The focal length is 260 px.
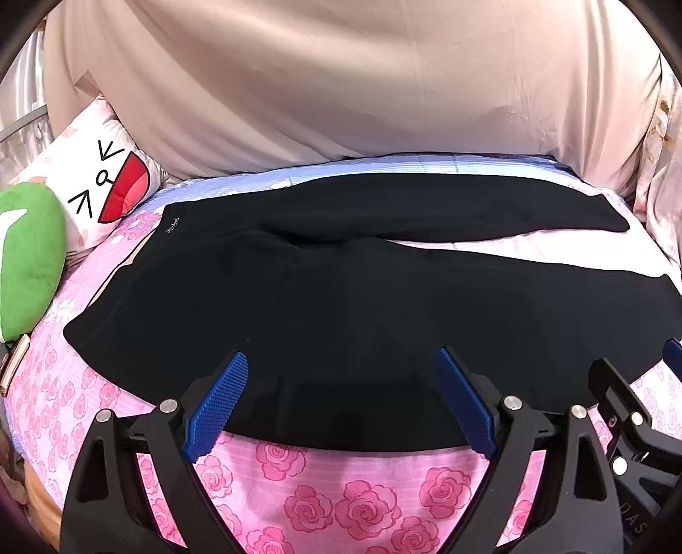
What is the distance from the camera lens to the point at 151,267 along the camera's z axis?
0.273m

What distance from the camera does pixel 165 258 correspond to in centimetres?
28.1

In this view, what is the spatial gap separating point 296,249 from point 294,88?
0.899 ft

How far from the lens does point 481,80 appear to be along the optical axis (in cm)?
27.2

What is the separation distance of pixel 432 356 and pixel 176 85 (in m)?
0.587

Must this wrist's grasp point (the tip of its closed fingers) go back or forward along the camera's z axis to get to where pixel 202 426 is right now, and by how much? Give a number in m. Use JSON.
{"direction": "back", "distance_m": 0.064}

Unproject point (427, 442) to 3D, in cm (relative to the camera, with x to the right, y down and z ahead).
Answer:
(5.4, 10.0, 13.1)

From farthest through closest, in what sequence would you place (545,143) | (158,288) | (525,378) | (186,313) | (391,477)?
(545,143) → (158,288) → (186,313) → (525,378) → (391,477)

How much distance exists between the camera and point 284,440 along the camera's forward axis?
142mm

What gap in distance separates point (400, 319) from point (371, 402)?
7.0cm

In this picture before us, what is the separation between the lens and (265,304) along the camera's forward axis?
22.3 cm

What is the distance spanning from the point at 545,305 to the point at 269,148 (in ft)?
1.669

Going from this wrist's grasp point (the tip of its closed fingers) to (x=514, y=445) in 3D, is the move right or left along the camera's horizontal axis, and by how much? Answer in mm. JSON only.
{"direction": "right", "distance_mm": 49}

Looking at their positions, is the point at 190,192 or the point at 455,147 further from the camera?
the point at 190,192

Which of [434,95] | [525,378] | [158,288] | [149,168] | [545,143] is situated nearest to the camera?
[525,378]

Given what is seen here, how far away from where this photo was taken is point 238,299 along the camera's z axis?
0.229 meters

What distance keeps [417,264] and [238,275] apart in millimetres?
174

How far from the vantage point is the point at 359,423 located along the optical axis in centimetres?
14.6

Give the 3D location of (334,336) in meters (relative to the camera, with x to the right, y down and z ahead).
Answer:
(-0.003, 0.044, 0.194)

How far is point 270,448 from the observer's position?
0.461 ft

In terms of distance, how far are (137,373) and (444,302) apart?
0.926ft

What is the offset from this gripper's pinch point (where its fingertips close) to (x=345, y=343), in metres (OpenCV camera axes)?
(0.005, 0.013, 0.059)

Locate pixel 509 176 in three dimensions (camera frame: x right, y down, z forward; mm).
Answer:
(293, -175, 358)

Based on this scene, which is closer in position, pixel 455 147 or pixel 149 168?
pixel 455 147

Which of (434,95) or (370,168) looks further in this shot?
(370,168)

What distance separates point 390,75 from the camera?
29.3 centimetres

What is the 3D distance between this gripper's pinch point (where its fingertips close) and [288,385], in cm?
6.5
